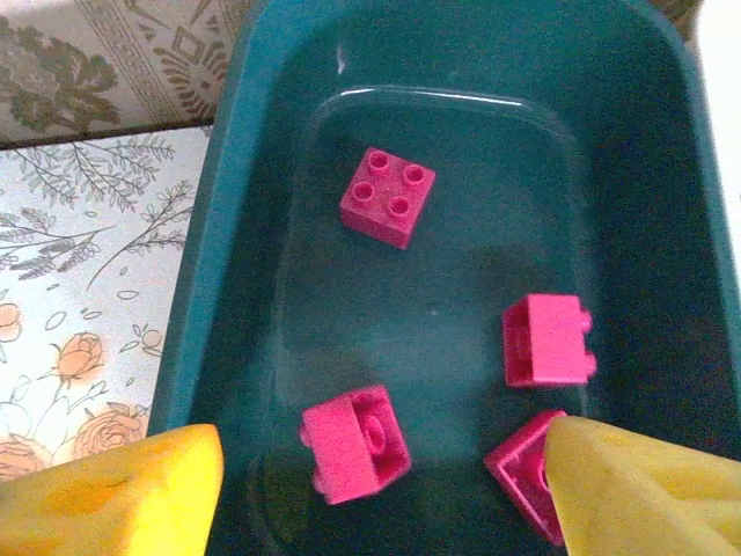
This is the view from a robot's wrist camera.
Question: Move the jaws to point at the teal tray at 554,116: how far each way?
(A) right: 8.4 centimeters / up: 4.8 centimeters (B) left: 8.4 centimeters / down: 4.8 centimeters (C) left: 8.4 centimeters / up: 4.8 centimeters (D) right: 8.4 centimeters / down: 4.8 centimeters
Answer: A

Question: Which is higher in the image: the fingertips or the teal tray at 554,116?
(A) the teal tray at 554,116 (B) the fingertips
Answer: A

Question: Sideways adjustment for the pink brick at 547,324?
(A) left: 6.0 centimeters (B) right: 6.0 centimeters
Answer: B

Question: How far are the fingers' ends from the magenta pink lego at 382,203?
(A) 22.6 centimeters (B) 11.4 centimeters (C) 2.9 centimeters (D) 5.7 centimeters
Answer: B

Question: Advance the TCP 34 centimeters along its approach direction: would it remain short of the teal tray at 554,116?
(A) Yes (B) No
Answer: B

